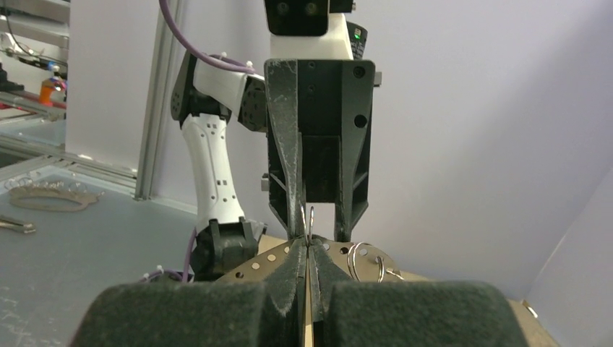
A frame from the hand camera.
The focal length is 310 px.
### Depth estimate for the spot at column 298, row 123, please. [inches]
8.2in from the camera.

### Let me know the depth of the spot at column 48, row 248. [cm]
Maybe 52.0cm.

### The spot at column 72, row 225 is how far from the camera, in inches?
23.1in, roughly.

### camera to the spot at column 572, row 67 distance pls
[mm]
Close to 671mm.

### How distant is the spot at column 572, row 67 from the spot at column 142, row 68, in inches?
I get 38.4in.

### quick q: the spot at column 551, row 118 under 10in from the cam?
no

